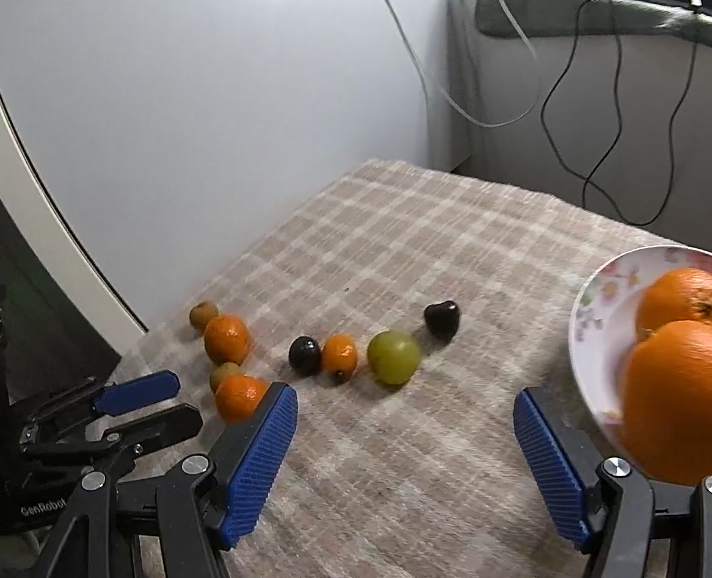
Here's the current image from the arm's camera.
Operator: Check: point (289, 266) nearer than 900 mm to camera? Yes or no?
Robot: yes
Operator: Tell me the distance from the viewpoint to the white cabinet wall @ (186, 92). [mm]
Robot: Looks like 311 mm.
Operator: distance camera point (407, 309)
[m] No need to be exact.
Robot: I'd estimate 0.28 m.
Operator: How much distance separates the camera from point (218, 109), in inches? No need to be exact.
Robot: About 13 in from the camera.
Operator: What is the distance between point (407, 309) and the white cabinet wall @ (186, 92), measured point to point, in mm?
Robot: The distance is about 300 mm.
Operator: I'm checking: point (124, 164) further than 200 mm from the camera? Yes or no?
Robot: yes
